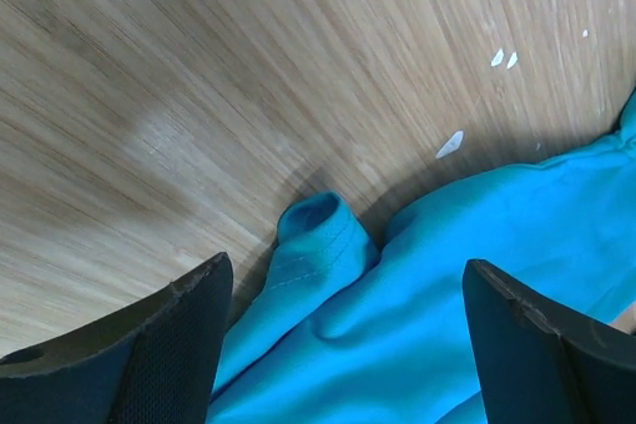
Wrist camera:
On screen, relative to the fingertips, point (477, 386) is lower.
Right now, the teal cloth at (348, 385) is 86 millimeters from the gripper tips.
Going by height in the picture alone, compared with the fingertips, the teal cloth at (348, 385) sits lower.
